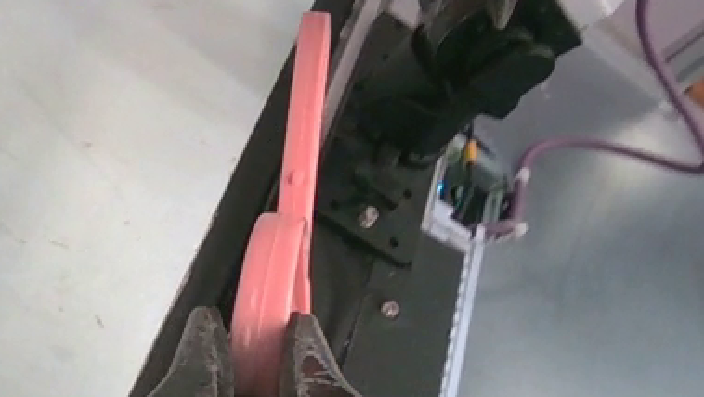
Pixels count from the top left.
[request] Can you tell if the spot at pixel (392,225) is more than 0.3 m away from the camera?
1. No 2. Yes
[reply] 2
[request] I'm wondering how far the spot at pixel (4,54) is from the spot at pixel (444,210).
1. 0.179 m 2. 0.268 m 3. 0.401 m
[reply] 2
[request] what's the real distance the spot at pixel (443,258) to the spot at pixel (262,173)
1. 0.212 m 2. 0.381 m 3. 0.118 m
[reply] 3
[request] Measured from the camera, is the spot at pixel (4,54) farther than the spot at pixel (262,173)?
1. No 2. Yes
[reply] 1
[request] I'm wondering how far the spot at pixel (392,225) is from the spot at pixel (433,112).
1. 0.067 m 2. 0.133 m
[reply] 1
[request] What's the camera depth reading for the spot at pixel (443,258)?
1. 0.753 m 2. 1.199 m 3. 0.473 m
[reply] 3
[request] Need depth of the spot at pixel (78,314) from the camera.
1. 0.601 m 2. 0.333 m
[reply] 2
[request] Where along the depth axis is the spot at pixel (433,112), counting from the camera?
1. 0.457 m 2. 0.208 m 3. 0.043 m 4. 0.095 m
[reply] 1
